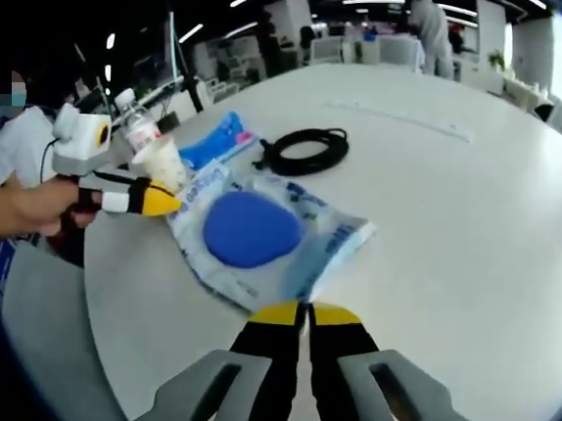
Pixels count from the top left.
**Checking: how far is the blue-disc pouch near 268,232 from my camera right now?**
about 17.9 cm

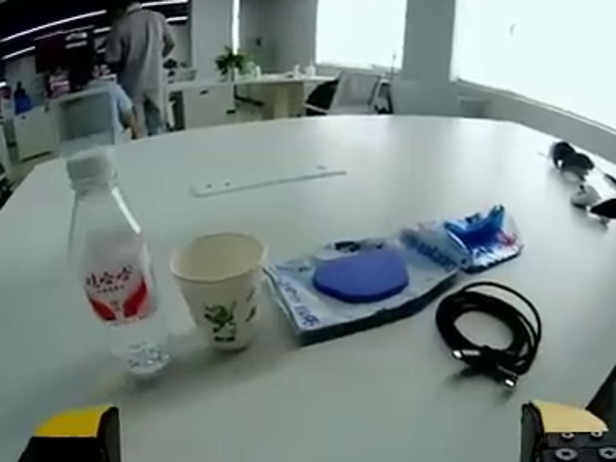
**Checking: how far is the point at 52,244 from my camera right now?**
about 43.3 cm

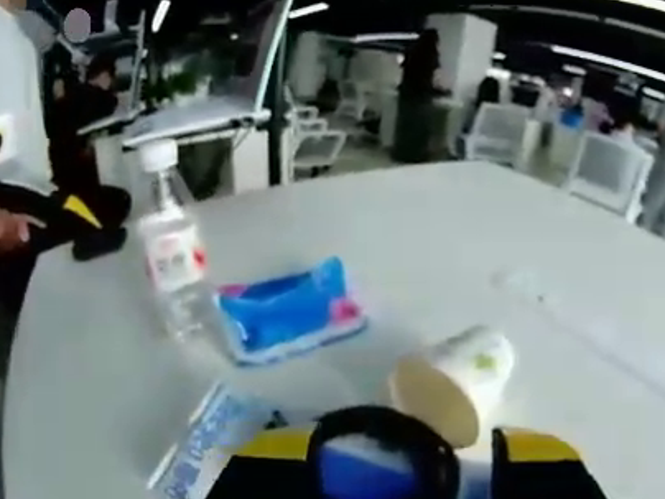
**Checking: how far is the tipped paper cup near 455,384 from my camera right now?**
about 18.4 cm

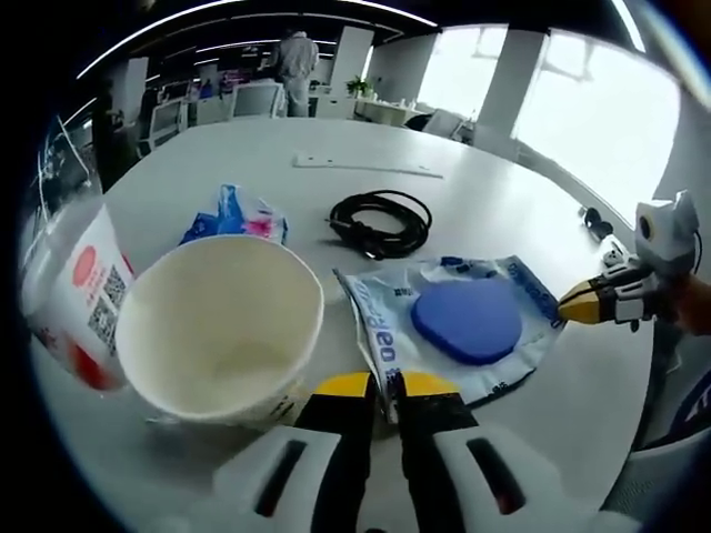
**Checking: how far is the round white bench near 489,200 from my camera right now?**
about 41.7 cm

